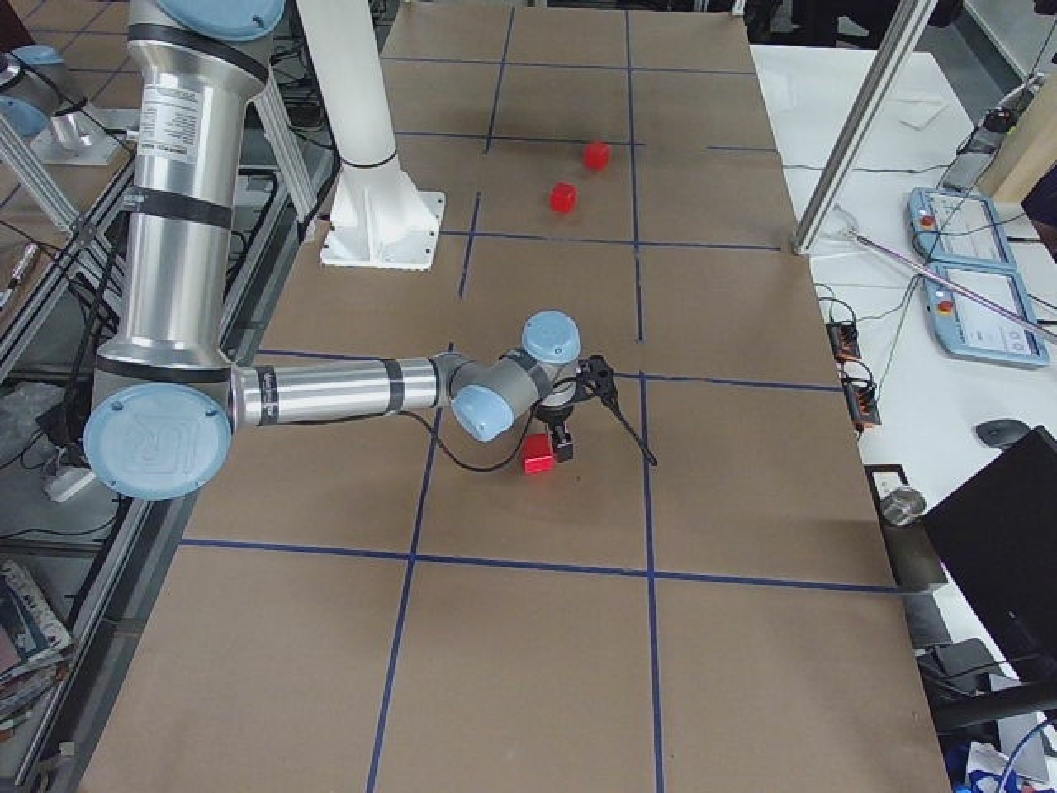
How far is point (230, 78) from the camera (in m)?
0.551
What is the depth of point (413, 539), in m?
1.040
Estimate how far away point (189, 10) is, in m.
0.503
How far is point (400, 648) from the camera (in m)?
0.940
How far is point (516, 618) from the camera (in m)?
0.963
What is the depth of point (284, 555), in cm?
102.5
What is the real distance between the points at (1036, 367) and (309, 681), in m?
1.622
